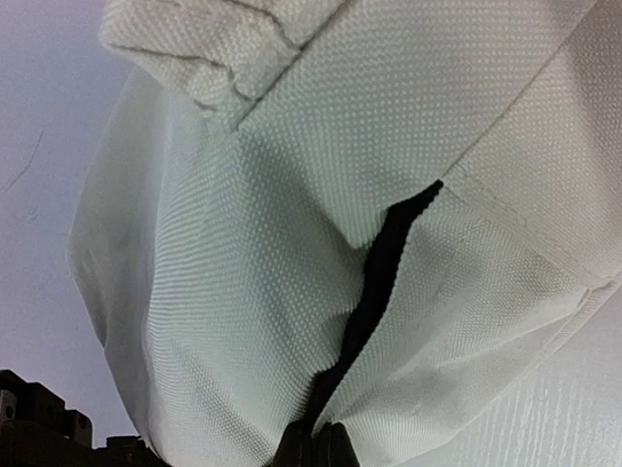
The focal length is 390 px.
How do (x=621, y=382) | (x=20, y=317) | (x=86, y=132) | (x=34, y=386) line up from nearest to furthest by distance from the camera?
(x=621, y=382) < (x=34, y=386) < (x=20, y=317) < (x=86, y=132)

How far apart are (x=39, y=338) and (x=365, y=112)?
68.5cm

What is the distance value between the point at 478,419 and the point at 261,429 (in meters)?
0.148

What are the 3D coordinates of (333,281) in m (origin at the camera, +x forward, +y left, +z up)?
(0.082, -0.005, -0.010)

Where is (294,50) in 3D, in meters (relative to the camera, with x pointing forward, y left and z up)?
(0.063, 0.003, 0.031)

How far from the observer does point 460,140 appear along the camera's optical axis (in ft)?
0.238

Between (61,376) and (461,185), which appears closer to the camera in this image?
(461,185)

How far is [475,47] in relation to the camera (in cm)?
6.4

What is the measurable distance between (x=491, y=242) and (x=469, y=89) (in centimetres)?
4.0

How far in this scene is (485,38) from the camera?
6.3 cm

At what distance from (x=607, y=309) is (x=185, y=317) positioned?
172mm

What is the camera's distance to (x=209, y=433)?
10.4 centimetres

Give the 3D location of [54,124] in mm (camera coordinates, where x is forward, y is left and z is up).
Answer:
(554, 435, 185)

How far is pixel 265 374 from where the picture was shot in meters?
0.090

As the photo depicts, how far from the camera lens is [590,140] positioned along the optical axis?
3.11 inches

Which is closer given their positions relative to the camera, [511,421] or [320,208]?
[320,208]

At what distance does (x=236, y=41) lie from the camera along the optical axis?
0.202 ft

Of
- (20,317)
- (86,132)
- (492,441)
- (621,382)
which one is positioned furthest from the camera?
(86,132)

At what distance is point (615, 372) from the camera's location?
133 millimetres

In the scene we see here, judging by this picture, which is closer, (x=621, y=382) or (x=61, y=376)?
(x=621, y=382)

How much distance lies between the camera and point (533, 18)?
61 millimetres

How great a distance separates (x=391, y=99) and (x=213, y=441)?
105 millimetres

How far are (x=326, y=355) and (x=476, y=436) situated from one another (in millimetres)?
160
